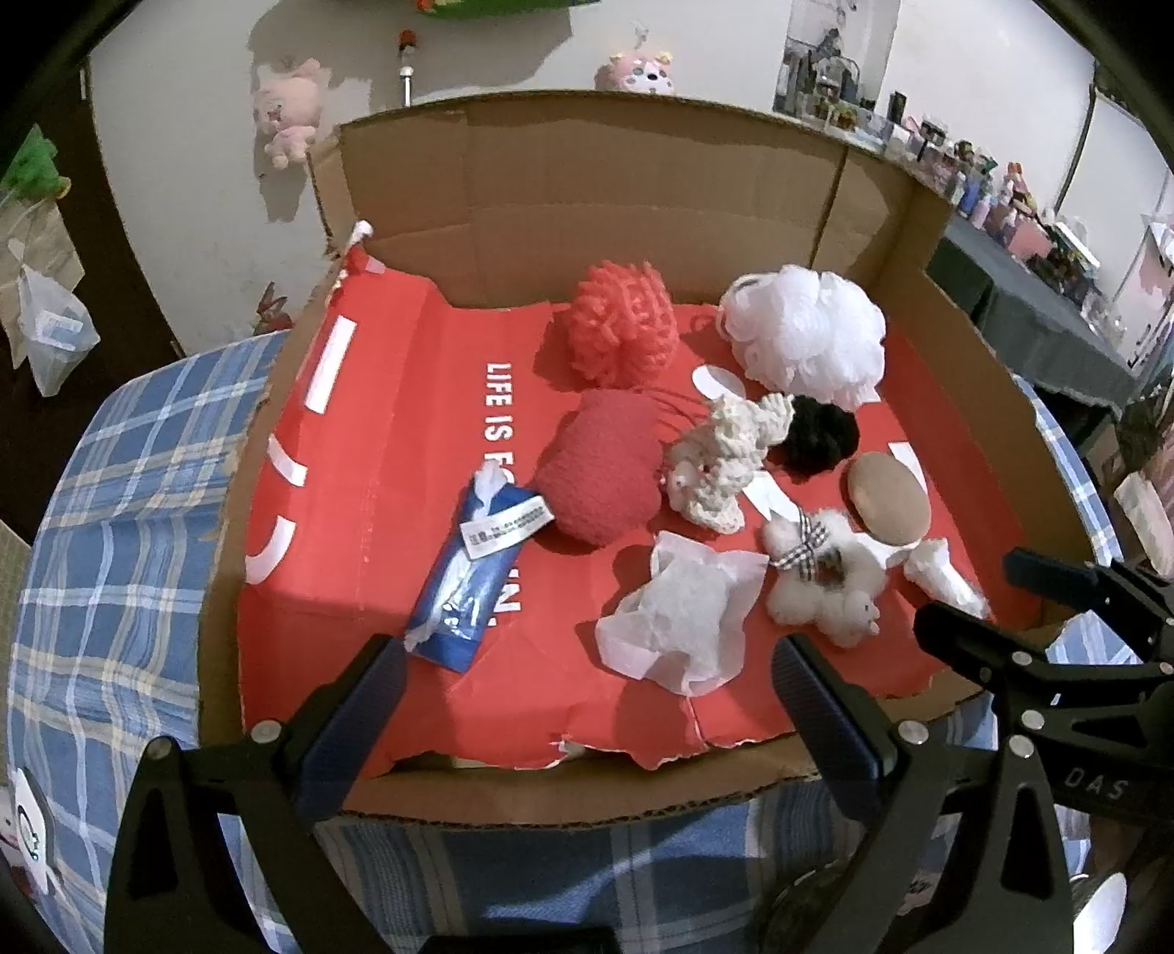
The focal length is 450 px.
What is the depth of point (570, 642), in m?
0.159
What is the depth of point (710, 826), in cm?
12.2
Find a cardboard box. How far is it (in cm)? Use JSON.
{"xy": [495, 197], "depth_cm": 19.7}
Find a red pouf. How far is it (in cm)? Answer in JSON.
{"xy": [601, 475], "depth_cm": 16.3}
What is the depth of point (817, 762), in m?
0.076
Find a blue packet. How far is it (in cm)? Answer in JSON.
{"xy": [458, 597], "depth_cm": 15.0}
